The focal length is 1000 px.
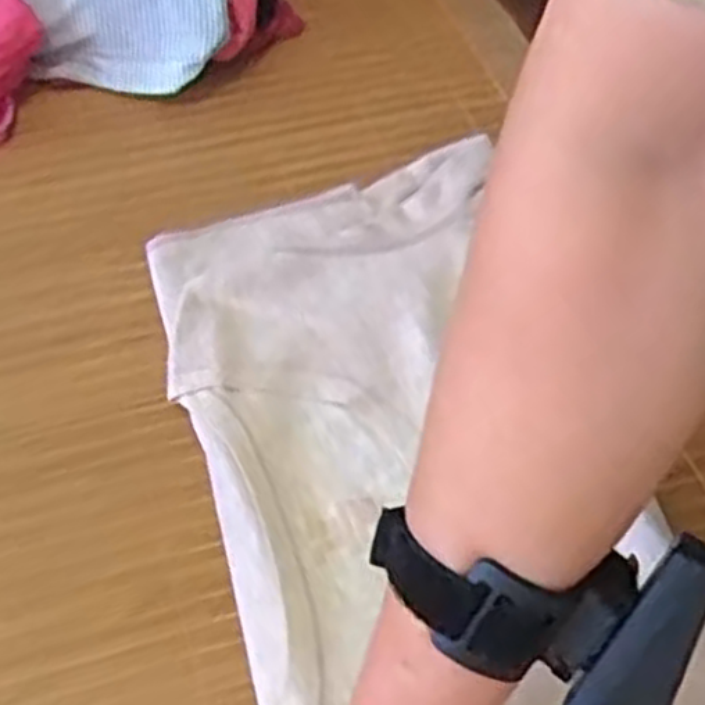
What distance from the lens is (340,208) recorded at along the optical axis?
0.63 meters

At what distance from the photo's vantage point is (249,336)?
0.56 metres

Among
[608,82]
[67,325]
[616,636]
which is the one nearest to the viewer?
[608,82]

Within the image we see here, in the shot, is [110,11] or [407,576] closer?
[407,576]

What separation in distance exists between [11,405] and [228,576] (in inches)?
6.47

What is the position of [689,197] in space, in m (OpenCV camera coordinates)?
(0.082, -0.038, 0.255)

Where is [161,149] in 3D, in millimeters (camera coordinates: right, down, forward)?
(-130, -137, 683)

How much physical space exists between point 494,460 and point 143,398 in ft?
1.03

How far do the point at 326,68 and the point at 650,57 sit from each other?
53.5 cm

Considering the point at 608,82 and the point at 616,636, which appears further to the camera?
the point at 616,636

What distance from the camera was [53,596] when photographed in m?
0.48

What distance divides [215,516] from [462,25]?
45.6cm

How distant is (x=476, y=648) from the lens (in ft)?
1.00

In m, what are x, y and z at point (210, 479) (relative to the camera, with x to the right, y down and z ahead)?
(-0.074, 0.066, 0.516)

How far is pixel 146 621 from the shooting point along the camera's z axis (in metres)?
0.47

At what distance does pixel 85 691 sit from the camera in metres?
0.45

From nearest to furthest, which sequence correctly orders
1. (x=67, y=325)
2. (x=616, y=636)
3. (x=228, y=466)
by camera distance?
1. (x=616, y=636)
2. (x=228, y=466)
3. (x=67, y=325)

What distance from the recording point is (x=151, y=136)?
2.264 ft

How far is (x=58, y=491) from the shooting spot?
1.700 ft

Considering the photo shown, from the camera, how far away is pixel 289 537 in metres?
0.49

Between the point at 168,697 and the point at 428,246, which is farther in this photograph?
the point at 428,246

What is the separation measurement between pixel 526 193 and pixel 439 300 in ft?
1.07

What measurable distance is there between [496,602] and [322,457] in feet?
0.78
